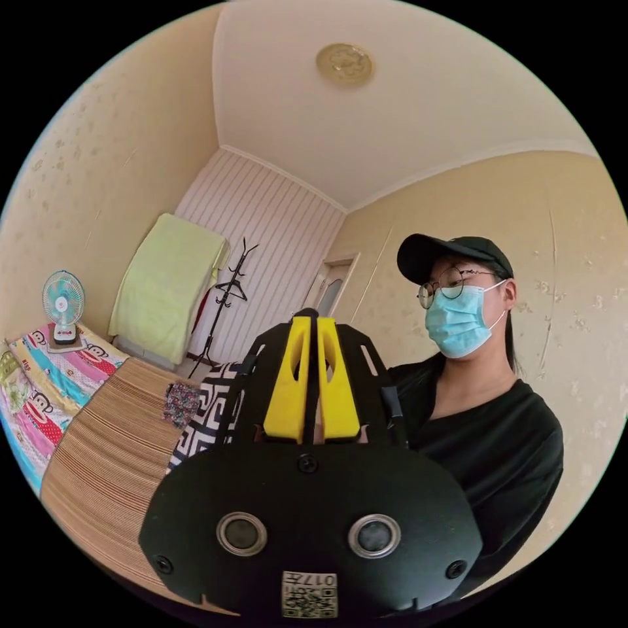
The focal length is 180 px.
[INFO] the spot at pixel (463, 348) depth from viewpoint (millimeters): 318
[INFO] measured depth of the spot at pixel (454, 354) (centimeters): 33
